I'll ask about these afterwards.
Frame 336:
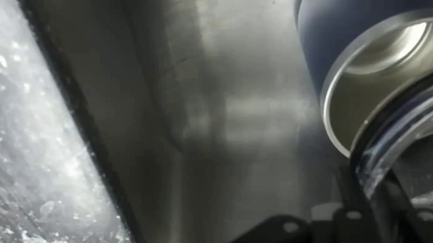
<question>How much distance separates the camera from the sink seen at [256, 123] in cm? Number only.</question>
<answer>32.6</answer>
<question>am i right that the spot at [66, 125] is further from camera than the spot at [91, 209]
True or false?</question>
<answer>false</answer>
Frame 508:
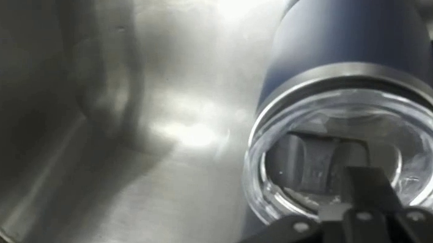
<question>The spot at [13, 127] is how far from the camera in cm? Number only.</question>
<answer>22.7</answer>
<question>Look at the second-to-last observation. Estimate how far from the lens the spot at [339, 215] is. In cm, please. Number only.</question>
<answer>12.3</answer>
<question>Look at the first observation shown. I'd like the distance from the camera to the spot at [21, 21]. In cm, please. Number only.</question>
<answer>13.6</answer>
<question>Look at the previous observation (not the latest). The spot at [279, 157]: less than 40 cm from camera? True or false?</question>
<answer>true</answer>
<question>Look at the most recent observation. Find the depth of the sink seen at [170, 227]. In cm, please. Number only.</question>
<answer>26.8</answer>
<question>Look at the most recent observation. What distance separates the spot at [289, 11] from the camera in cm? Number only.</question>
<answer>24.6</answer>
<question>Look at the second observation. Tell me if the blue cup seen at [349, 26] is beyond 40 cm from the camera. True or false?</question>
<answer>false</answer>
